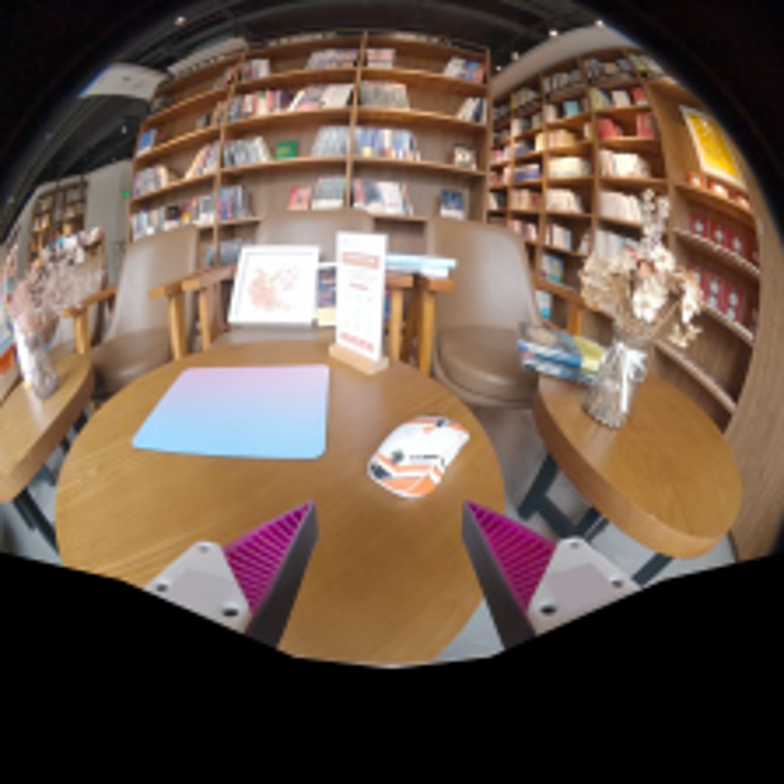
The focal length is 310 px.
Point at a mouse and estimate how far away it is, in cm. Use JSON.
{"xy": [411, 460], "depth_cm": 27.5}
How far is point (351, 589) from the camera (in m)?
0.193
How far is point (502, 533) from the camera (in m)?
0.117
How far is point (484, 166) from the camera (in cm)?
150.4
